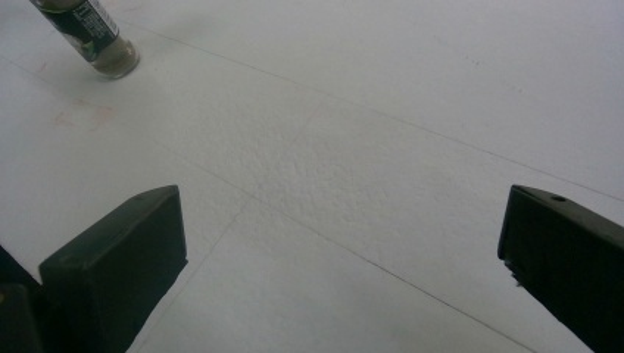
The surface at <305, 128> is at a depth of 0.217 m.
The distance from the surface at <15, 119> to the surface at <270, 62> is 0.218 m.
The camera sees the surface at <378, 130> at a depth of 0.209 m.
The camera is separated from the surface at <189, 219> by 0.195 m.
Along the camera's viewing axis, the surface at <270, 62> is 0.255 m out.
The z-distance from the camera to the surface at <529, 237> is 0.083 m.
